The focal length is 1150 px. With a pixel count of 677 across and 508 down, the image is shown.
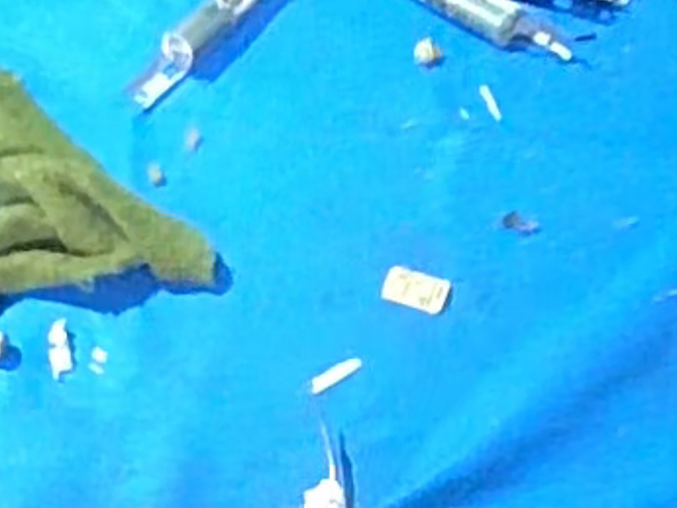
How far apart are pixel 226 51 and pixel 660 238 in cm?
22.2

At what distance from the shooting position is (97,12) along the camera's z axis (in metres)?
0.590

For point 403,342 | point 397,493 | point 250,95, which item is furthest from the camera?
point 250,95

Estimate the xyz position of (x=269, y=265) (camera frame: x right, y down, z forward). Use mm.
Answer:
(-30, 5, 489)

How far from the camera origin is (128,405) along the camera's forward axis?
441 mm

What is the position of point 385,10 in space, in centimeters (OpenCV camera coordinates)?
(2.3, -12.1, 58.5)

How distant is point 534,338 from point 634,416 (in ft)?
0.164

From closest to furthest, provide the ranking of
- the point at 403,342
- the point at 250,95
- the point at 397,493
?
1. the point at 397,493
2. the point at 403,342
3. the point at 250,95

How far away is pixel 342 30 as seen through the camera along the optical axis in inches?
22.77

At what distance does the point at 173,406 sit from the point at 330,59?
20.8cm

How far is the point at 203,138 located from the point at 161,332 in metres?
0.112

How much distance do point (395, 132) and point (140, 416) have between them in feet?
0.626

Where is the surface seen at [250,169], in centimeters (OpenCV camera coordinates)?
(-4.1, -3.8, 52.7)

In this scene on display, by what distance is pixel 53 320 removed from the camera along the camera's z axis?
0.460 meters

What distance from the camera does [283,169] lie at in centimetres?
52.9

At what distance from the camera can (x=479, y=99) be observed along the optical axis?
0.555 metres

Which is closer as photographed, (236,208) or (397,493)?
(397,493)

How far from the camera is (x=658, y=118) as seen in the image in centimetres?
55.5

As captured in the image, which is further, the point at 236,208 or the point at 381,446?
the point at 236,208

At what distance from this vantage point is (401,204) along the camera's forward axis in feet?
1.695

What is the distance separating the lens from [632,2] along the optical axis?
596 millimetres

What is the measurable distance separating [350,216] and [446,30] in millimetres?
122
